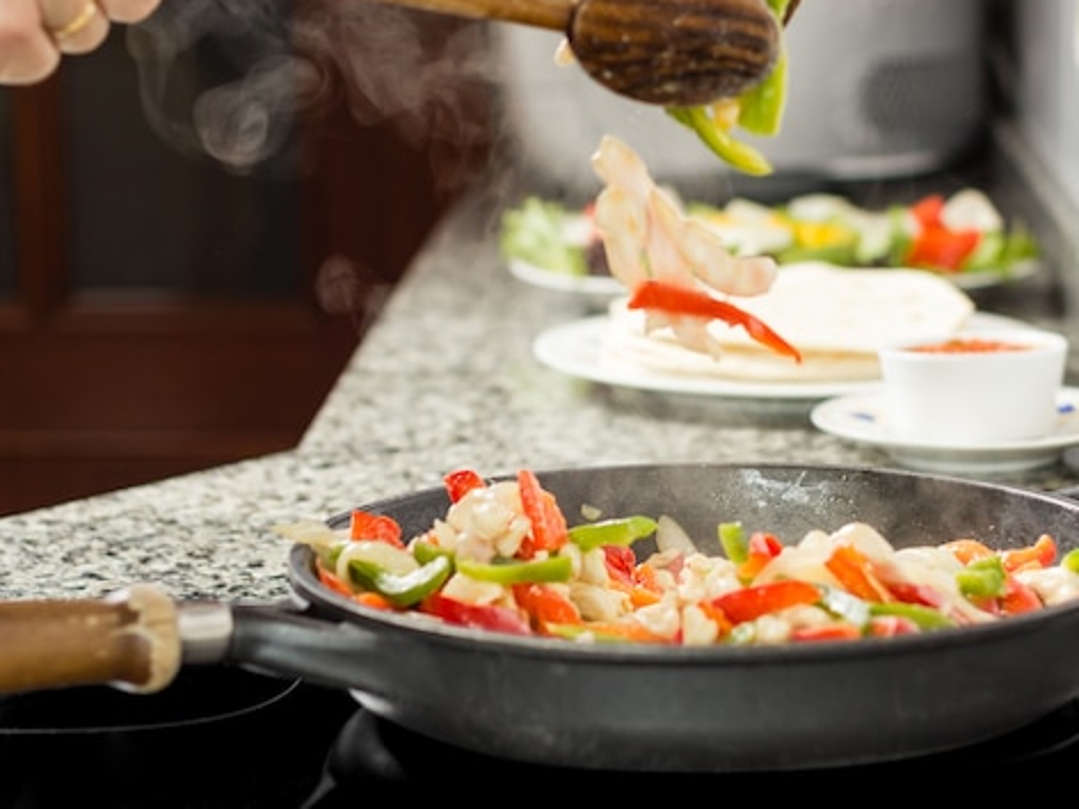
How long is the white plate at (x=613, y=291), measured along its longest visible side, in feet? Round it.
Answer:
roughly 1 foot
hmm, the tortilla at (x=808, y=323) or the plate of vegetables at (x=789, y=238), which one is actually larger
Answer:
the plate of vegetables
